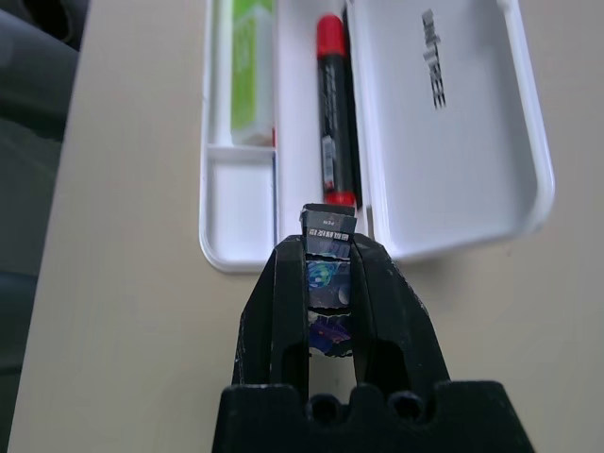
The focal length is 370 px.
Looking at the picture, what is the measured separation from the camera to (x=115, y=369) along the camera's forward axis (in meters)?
0.168

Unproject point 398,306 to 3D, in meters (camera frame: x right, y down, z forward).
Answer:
(0.024, 0.019, 0.087)

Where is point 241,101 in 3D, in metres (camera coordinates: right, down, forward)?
(-0.030, -0.068, 0.203)

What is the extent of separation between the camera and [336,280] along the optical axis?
4.41 inches

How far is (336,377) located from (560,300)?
0.145 meters

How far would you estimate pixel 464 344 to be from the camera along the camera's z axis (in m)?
0.203

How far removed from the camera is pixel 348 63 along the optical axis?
224mm

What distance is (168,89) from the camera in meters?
0.210

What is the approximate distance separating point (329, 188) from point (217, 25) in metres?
0.124

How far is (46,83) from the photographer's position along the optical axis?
0.356 metres

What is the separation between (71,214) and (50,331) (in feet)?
0.183

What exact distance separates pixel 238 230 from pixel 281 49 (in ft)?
0.389

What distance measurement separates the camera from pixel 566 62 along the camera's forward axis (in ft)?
0.887

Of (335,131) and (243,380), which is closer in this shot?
(243,380)

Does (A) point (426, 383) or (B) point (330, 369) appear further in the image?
(B) point (330, 369)

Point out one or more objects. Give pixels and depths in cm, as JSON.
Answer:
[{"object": "tiny dark block", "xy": [329, 224], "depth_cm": 11.6}]

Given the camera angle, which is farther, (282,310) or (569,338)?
(569,338)

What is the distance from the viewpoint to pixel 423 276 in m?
0.212
